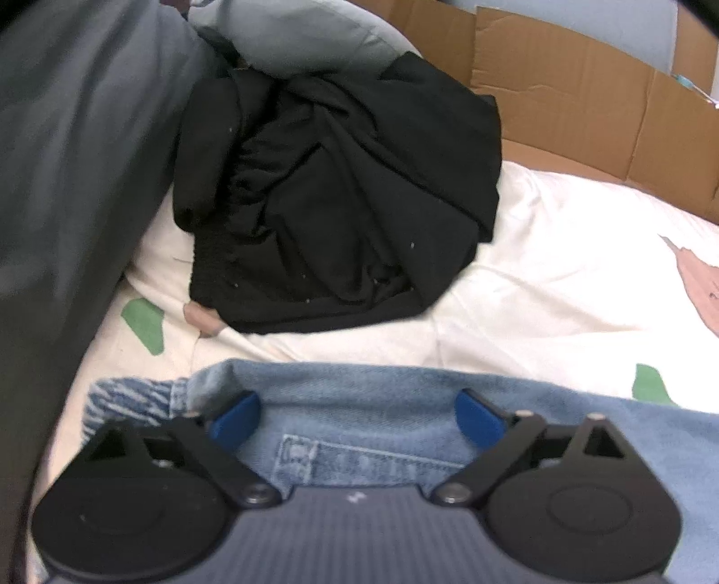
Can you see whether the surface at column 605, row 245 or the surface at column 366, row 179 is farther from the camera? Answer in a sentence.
I think the surface at column 605, row 245.
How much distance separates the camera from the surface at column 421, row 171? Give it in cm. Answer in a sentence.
I'd estimate 21.5 centimeters.
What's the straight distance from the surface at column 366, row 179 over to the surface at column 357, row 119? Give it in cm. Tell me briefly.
5.6 centimeters or so.
